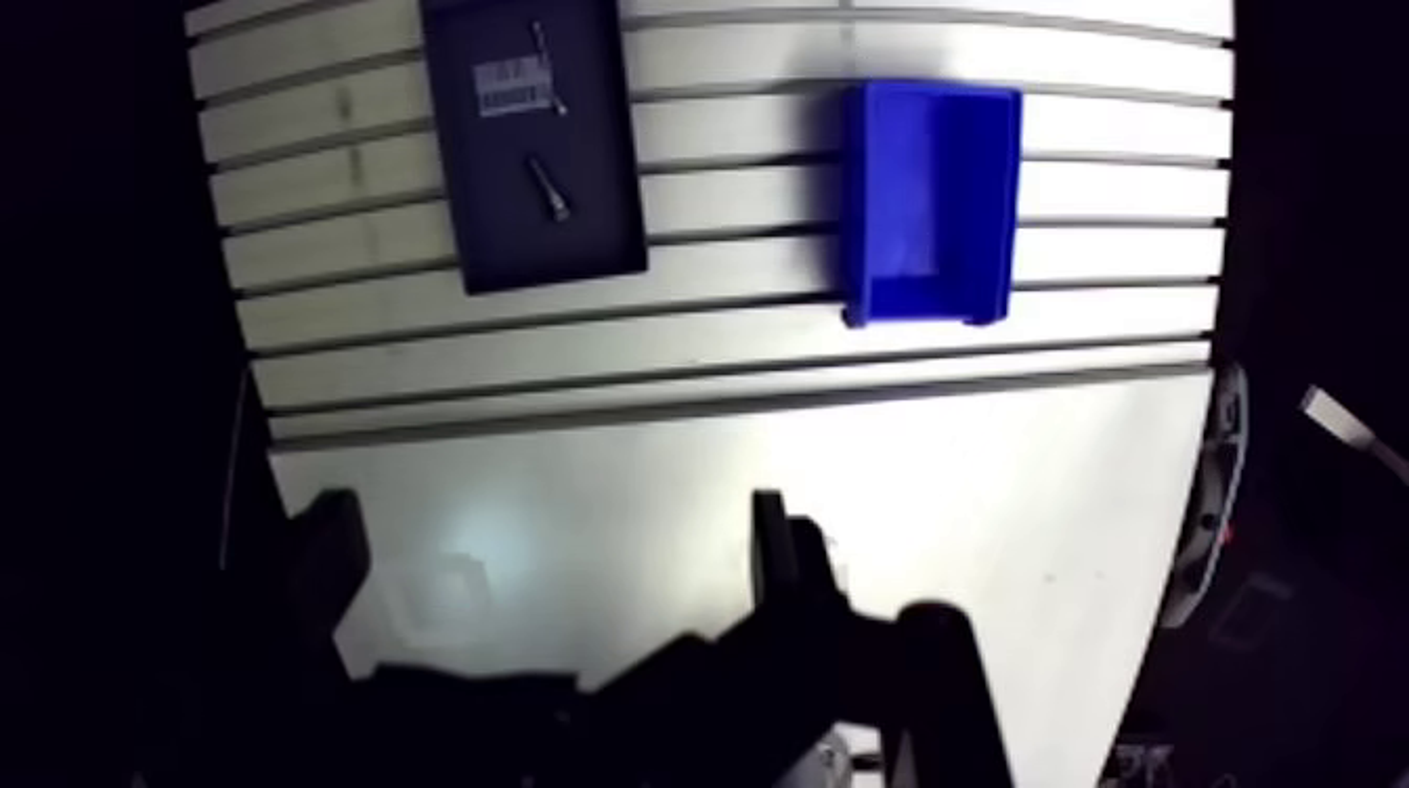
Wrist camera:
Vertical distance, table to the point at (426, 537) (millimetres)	0
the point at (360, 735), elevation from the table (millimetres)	478
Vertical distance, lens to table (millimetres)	545
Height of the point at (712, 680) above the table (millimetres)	466
